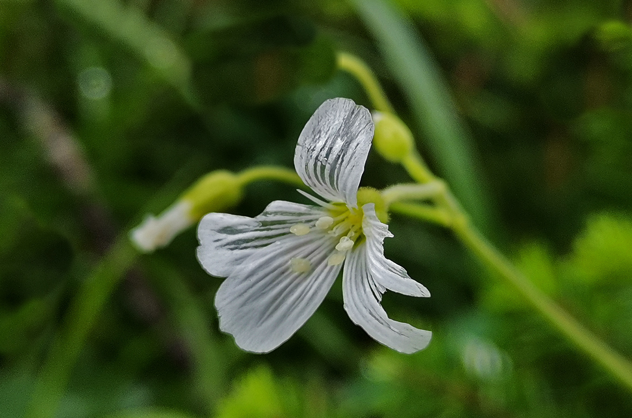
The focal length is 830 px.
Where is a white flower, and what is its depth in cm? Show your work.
Location: (311, 246)
Endpoints: (267, 350), (366, 110)
Size in the image = √((366 − 267)² + (350 − 110)²) = 260 px
True size ≈ 1.7 cm
Distance from the camera = focal length × true size / size in the image = 830 × 1.7 / 260 = 5.4 cm
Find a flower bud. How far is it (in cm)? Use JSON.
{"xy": [188, 210], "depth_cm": 6.7}
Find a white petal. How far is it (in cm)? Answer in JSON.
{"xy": [248, 234], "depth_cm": 5.5}
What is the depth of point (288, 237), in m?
0.06
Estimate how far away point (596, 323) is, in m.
0.07
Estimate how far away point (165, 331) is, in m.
0.09
